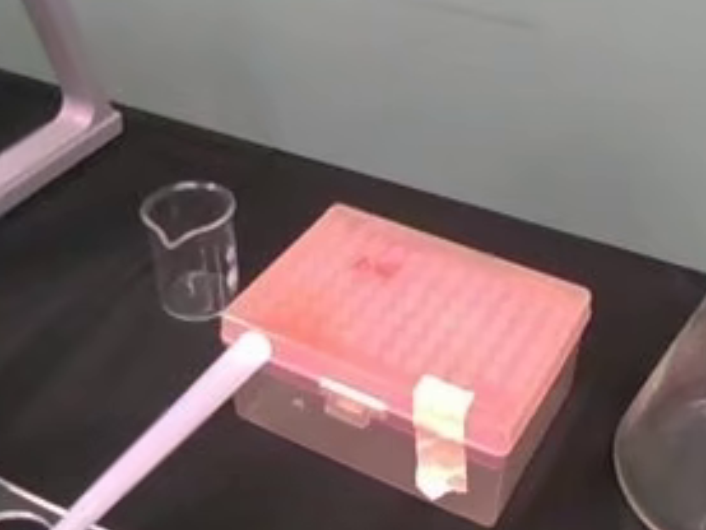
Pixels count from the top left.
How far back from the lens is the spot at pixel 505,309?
It's roughly 37.2 centimeters from the lens.
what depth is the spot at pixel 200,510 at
36.8 centimeters, roughly.
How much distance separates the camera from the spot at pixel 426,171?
I'd say 85.3 centimeters.
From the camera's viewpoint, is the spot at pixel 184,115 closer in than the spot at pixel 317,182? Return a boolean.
false
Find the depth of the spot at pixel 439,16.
Approximately 75.7 centimeters.
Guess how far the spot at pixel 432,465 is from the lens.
34.9 centimeters, roughly.
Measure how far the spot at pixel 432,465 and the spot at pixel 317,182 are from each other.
About 21.7 centimeters.
